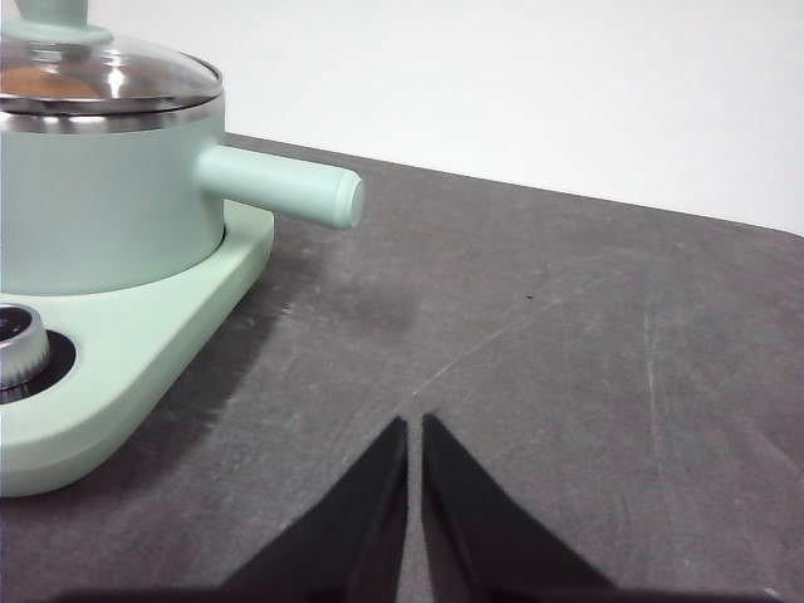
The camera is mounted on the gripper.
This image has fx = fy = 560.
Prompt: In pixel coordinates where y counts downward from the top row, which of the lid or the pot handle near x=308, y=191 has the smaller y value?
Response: the lid

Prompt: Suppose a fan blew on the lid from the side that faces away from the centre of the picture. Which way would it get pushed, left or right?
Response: right

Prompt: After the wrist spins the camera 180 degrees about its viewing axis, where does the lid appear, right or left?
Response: right

